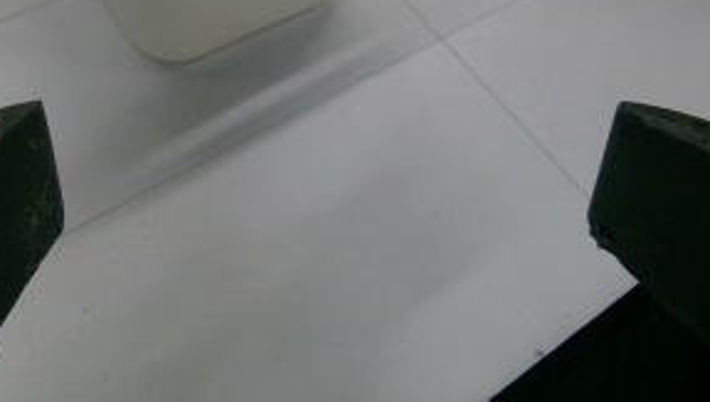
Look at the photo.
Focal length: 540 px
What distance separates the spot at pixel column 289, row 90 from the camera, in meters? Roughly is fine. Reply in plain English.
The spot at pixel column 289, row 90 lies at roughly 0.19 m from the camera.

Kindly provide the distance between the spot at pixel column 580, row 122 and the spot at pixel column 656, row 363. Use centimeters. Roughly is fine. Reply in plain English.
The segment joining the spot at pixel column 580, row 122 and the spot at pixel column 656, row 363 has a length of 8 cm.

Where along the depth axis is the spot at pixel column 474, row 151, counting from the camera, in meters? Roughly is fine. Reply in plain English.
The camera sees the spot at pixel column 474, row 151 at a depth of 0.19 m.

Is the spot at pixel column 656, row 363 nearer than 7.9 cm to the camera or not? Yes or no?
no

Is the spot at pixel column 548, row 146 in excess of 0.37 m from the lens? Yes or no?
no

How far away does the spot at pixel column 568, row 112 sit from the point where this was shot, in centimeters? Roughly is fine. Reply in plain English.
Measured from the camera, the spot at pixel column 568, row 112 is 21 cm away.

